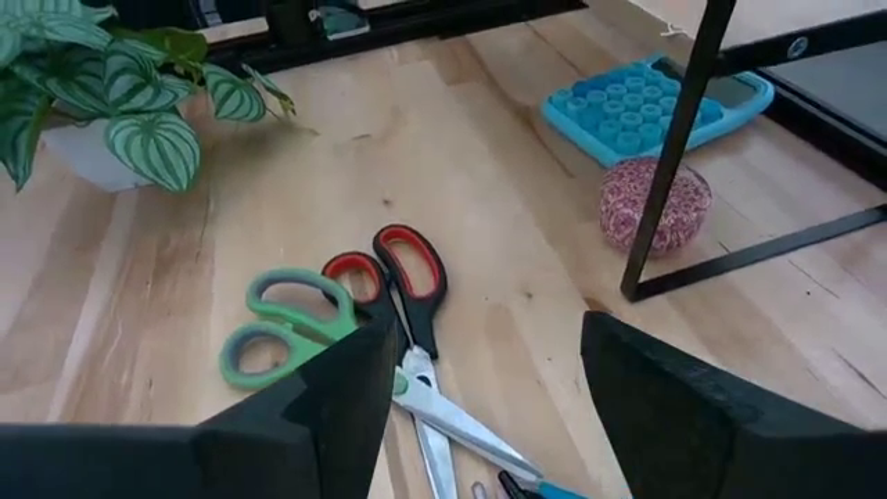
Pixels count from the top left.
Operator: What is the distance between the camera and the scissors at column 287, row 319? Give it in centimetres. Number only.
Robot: 26.0
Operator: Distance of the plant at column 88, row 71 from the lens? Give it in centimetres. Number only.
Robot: 30.6
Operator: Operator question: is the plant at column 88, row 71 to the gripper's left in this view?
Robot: yep
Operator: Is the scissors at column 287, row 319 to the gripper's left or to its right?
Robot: left
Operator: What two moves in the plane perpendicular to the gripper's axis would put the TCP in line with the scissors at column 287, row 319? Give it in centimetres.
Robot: 10.2 left, then 7.1 down
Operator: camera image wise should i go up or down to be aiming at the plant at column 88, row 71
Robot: up
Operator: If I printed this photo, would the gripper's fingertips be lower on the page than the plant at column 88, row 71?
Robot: yep
